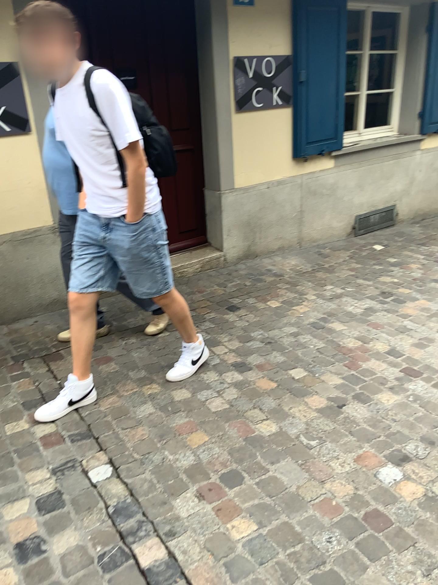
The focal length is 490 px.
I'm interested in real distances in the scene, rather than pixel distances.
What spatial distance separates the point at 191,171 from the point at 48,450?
251cm

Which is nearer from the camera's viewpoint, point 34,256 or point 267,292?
point 34,256

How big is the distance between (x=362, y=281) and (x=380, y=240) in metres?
1.20

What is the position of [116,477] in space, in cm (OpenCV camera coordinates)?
(-39, 73, 185)

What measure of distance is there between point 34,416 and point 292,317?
1.72 meters

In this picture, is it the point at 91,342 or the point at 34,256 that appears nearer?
the point at 91,342

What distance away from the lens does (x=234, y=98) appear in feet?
12.3

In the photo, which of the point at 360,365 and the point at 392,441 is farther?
the point at 360,365

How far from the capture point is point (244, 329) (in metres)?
3.06

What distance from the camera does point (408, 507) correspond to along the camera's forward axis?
1.71 meters

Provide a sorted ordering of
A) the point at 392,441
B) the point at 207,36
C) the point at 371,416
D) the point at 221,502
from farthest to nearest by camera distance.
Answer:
the point at 207,36 → the point at 371,416 → the point at 392,441 → the point at 221,502

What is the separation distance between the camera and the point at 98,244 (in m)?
2.06

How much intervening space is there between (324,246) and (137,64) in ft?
7.76

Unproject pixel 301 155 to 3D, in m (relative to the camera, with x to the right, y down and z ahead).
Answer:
(0.75, -1.18, 4.39)

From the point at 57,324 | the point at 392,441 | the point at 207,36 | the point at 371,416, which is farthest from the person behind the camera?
the point at 207,36

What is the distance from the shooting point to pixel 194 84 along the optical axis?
12.0ft

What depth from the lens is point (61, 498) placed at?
1.75 m

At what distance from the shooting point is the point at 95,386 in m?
2.45

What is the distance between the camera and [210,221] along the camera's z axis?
406 centimetres

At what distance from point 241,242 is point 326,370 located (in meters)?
1.83

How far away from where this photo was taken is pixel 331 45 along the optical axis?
402 centimetres

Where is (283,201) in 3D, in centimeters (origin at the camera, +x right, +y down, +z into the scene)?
(59, -77, 441)

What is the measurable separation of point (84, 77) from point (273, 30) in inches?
96.1
